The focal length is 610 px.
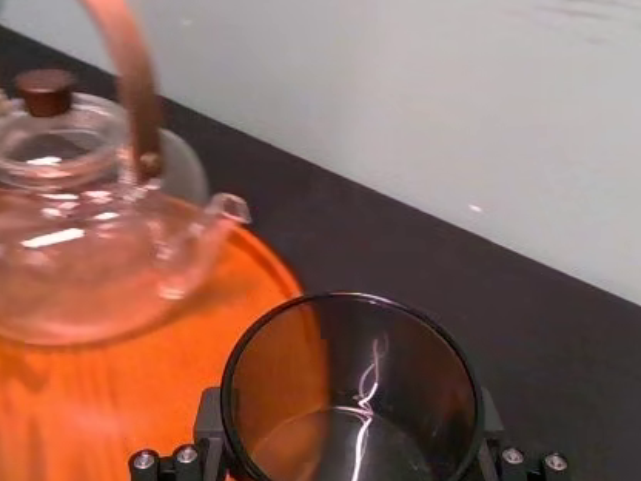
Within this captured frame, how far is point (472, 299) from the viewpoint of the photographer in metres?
0.366

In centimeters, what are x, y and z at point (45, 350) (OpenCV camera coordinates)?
(-14.3, 5.7, 31.5)

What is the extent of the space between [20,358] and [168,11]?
34.8 centimetres

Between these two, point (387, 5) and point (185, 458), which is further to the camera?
point (387, 5)

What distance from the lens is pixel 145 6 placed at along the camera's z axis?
55.4cm

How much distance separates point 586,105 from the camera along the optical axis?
34.1 centimetres

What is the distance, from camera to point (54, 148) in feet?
0.972

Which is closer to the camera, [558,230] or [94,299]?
[94,299]

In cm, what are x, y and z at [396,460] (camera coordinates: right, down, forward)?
(2.4, 6.9, 19.1)

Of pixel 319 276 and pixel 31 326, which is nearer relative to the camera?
pixel 31 326

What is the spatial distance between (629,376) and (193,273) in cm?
23.5

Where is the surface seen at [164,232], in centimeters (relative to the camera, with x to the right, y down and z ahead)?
(-7.8, -0.4, 30.2)

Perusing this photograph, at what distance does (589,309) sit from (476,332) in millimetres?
76

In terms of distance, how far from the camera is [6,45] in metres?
0.690

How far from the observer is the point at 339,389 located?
204 millimetres

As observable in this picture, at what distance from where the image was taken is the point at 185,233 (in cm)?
29.9

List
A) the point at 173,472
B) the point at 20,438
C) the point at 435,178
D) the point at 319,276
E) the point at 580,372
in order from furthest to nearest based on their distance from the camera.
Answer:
the point at 435,178 → the point at 319,276 → the point at 580,372 → the point at 20,438 → the point at 173,472

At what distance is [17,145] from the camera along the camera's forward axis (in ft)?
0.976

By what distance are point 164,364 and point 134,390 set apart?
20mm

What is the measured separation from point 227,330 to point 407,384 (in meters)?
0.162

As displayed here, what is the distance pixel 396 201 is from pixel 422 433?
279 mm

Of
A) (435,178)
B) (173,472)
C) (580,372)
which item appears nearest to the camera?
(173,472)

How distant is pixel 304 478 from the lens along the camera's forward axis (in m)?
0.190
